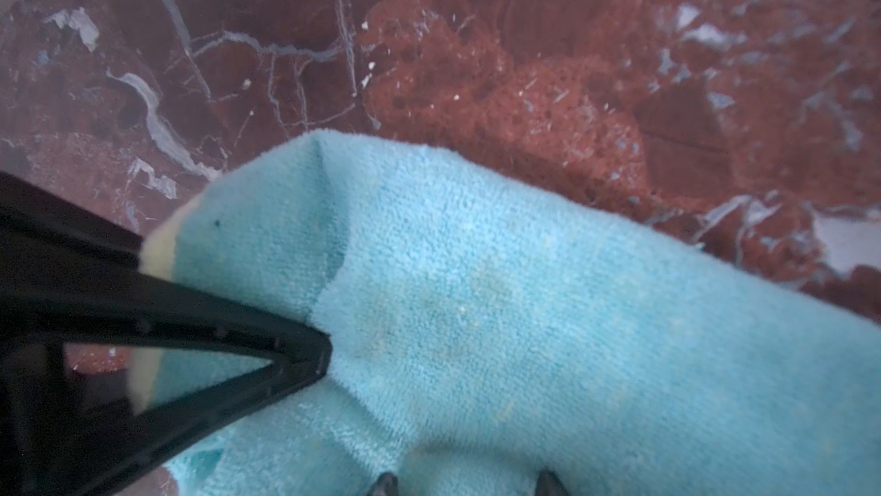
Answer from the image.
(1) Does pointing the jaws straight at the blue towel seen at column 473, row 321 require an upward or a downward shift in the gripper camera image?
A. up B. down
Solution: A. up
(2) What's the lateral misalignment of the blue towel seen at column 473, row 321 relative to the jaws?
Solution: Right: 0.004 metres
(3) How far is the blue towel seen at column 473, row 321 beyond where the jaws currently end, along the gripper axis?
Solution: 0.021 metres
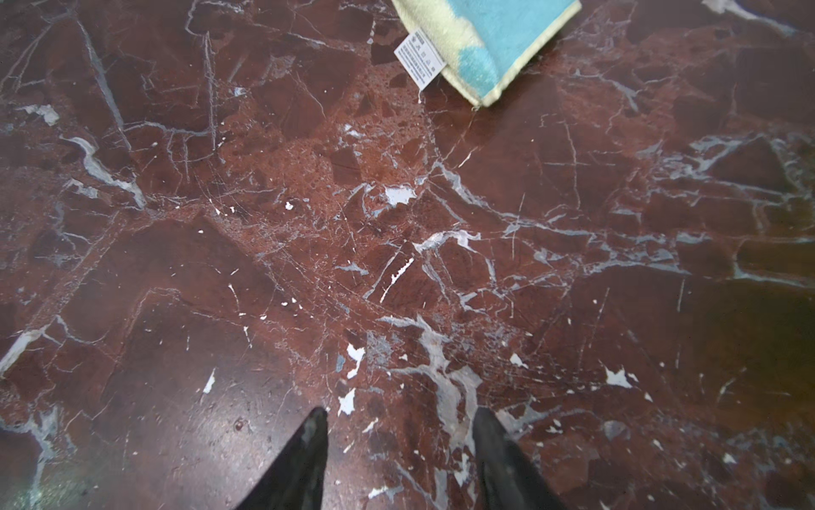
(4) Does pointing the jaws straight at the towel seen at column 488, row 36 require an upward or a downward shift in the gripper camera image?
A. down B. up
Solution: B. up
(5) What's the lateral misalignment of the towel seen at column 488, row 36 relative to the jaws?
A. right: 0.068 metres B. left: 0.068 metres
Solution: A. right: 0.068 metres
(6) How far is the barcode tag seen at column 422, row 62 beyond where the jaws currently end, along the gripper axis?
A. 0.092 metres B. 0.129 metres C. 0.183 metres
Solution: C. 0.183 metres
